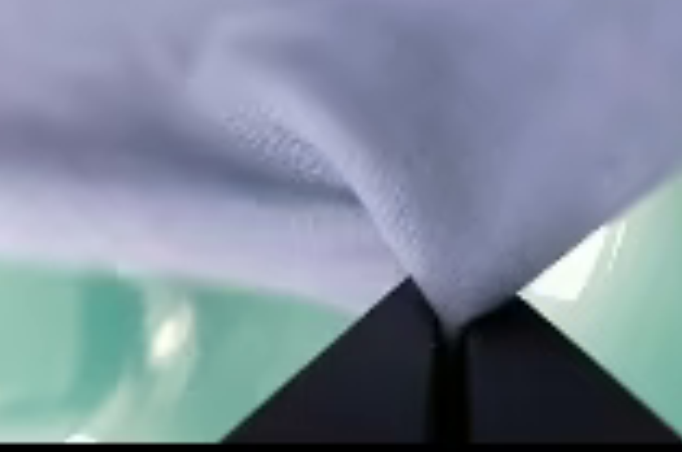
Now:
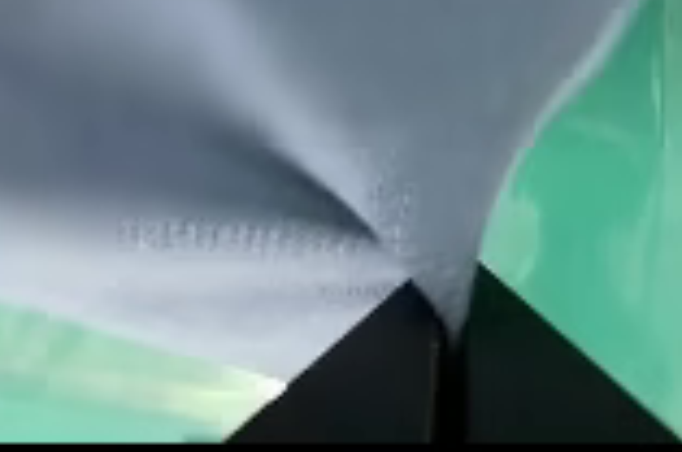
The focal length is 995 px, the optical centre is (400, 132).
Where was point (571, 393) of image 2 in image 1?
on the gripper
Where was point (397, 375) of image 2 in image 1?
on the gripper
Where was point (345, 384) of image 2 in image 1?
on the gripper
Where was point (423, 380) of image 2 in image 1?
on the gripper
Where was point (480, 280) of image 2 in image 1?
on the gripper
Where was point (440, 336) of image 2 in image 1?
on the gripper
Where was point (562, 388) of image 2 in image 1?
on the gripper
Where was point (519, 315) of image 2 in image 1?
on the gripper
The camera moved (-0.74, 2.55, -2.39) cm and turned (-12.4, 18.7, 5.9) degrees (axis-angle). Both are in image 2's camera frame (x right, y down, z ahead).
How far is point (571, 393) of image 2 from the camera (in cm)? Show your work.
In image 1: it moves with the camera, so can't triangulate
Depth by eye ~ 11.6 cm
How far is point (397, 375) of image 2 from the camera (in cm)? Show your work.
In image 1: it moves with the camera, so can't triangulate
Depth by eye ~ 12.1 cm
